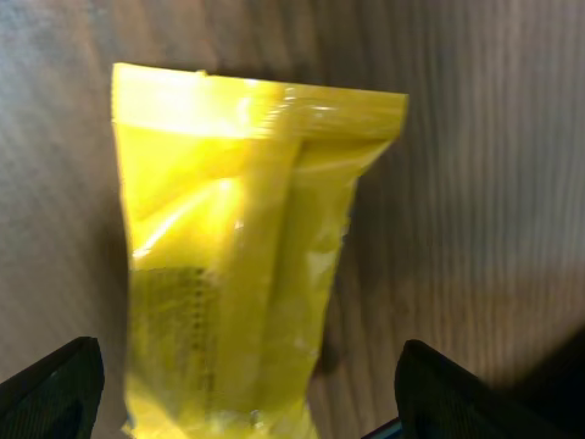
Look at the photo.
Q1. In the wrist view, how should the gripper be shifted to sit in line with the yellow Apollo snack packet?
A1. 0.1 centimetres to the right, 4.8 centimetres up

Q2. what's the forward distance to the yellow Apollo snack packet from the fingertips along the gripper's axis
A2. 1.0 centimetres

